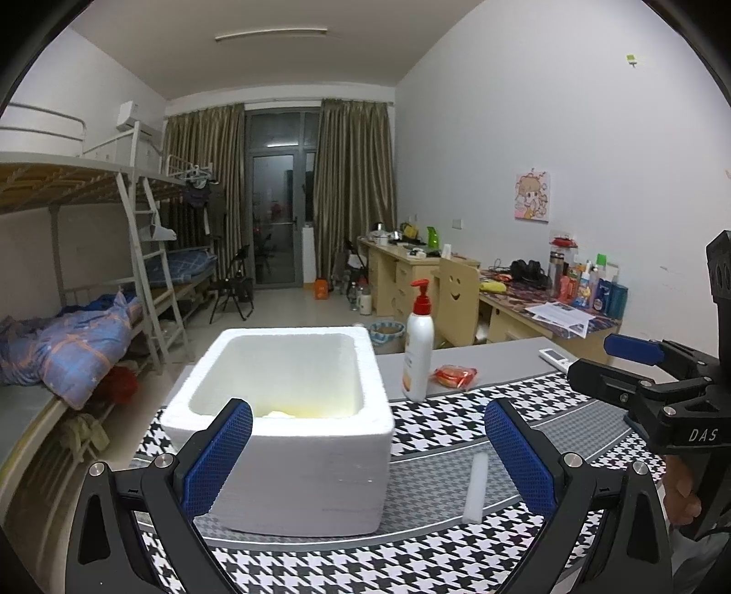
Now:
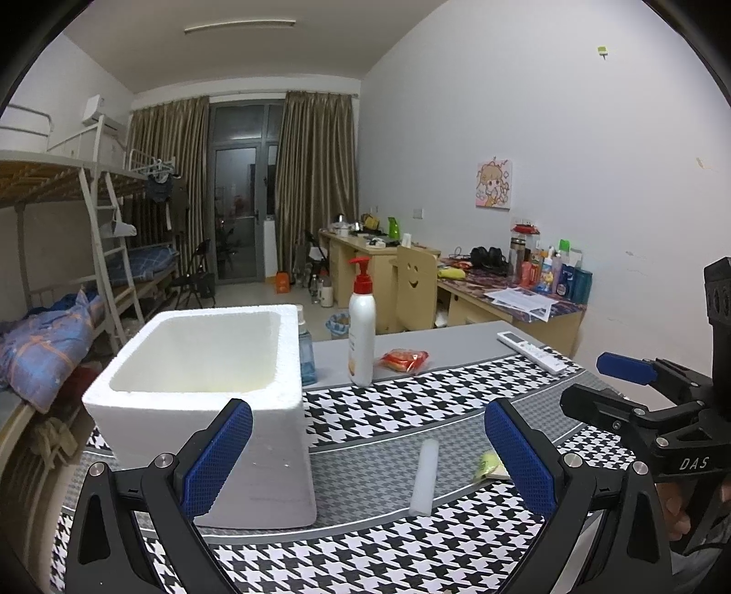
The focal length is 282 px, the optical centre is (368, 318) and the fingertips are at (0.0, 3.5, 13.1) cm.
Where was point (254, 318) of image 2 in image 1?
[326, 339]
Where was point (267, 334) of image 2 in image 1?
[338, 355]
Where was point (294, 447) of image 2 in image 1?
[381, 465]
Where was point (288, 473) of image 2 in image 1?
[370, 487]
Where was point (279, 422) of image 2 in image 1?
[372, 444]
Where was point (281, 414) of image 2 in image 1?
[375, 438]
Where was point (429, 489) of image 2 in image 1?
[479, 499]
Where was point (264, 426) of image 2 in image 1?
[356, 448]
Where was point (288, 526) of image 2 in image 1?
[351, 534]
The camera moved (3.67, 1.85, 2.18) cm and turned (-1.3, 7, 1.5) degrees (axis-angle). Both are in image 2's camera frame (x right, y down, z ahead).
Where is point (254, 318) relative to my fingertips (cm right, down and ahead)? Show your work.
Match in image 1: (326, 339)
Lens distortion: too large to triangulate
Estimated depth ≈ 28.8 cm
Right of the camera ≈ -12.3 cm
Down from the camera ≈ 0.0 cm
Offset = (right, down, depth) − fingertips = (-12.3, 0.0, 28.8) − (0.0, 3.5, 13.1) = (-12.3, -3.5, 15.7) cm
Between the fingers? no
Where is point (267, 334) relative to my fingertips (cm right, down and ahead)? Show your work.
Match in image 1: (338, 355)
Lens distortion: too large to triangulate
Estimated depth ≈ 29.7 cm
Right of the camera ≈ -11.1 cm
Down from the camera ≈ 1.8 cm
Offset = (right, down, depth) − fingertips = (-11.1, 1.8, 29.7) − (0.0, 3.5, 13.1) = (-11.1, -1.7, 16.6) cm
Between the fingers? no
